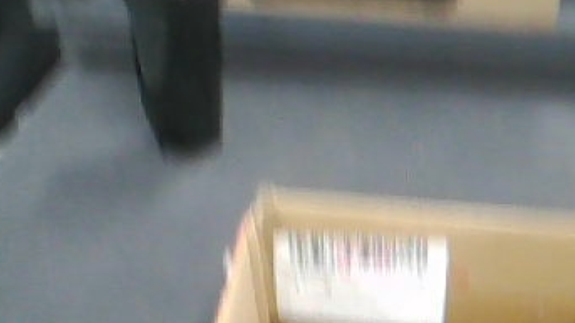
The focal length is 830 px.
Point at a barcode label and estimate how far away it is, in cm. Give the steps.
Location: (359, 283)
Endpoints: (275, 280), (445, 289)
Size in the image = sqrt((445 - 275)^2 + (289 - 280)^2) = 170 px
Actual size ≈ 9.8 cm
Distance from the camera = focal length * actual size / size in the image = 830 * 9.8 / 170 = 47.8 cm
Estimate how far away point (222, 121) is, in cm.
80.9
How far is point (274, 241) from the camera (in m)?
0.46
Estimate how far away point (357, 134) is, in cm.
82.9
